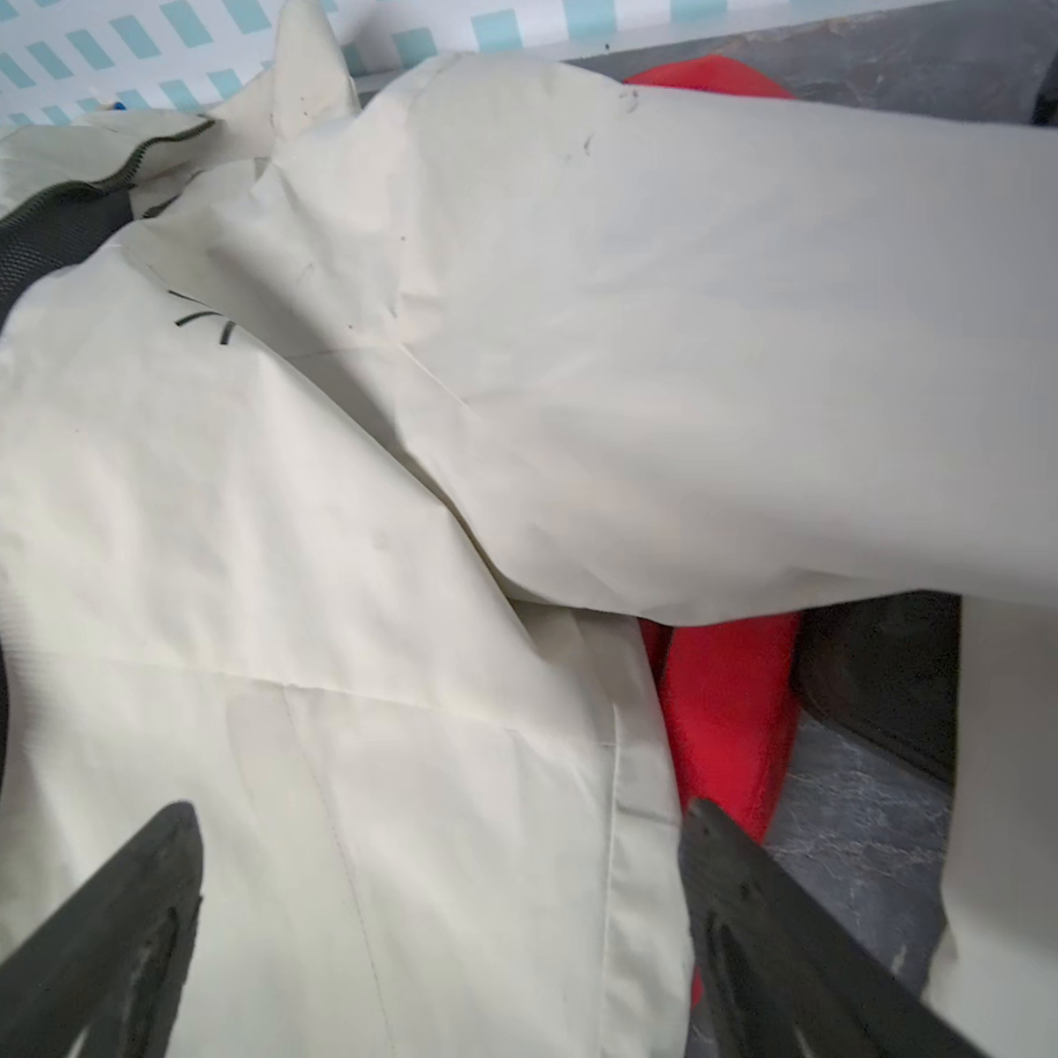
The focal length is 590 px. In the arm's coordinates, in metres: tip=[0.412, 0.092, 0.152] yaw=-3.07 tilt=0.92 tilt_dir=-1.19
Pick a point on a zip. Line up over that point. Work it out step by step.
Zip: at (17, 251)
Going straight down, the gripper lands at: (558, 821)
Error right in the image ~ -0.214 m
Error up in the image ~ 0.212 m
Image right, in the arm's axes = (cos(yaw), sin(yaw)) = (cos(-3.07), sin(-3.07)) = (-0.997, -0.072)
Image up, in the arm's axes = (-sin(yaw), cos(yaw)) = (0.072, -0.997)
Move = error right * image right + error up * image up = -0.214 * (-0.997, -0.072) + 0.212 * (0.072, -0.997) = (0.229, -0.196) m
New position = tip + move = (0.412, 0.092) + (0.229, -0.196) = (0.641, -0.104) m
Distance to move = sqrt(0.229**2 + (-0.196)**2) = 0.301 m
Lined up before the move (within 0.02 m)? 0.301 >= 0.02, so no
